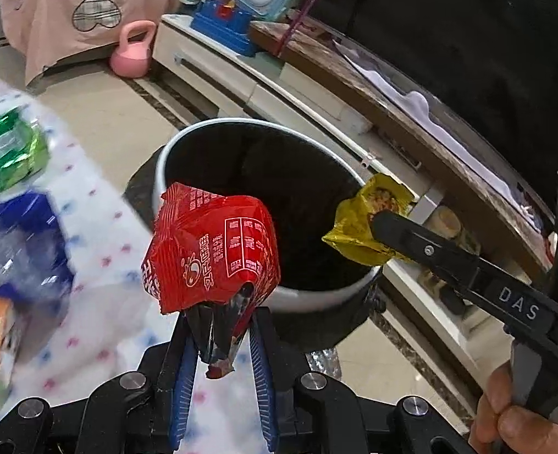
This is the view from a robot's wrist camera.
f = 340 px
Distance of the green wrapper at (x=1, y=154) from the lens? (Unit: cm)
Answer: 18.9 cm from the camera.
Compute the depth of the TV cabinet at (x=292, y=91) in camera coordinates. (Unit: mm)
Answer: It's 968 mm away.
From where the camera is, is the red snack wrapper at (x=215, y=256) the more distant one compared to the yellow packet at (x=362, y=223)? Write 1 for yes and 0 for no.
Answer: 0
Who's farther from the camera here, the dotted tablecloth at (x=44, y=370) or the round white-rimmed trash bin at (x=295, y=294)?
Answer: The round white-rimmed trash bin is further away.
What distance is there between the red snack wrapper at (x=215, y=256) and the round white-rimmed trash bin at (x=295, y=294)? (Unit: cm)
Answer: About 12.1 cm apart.
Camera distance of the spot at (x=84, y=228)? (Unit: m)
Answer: It's roughly 0.209 m from the lens.
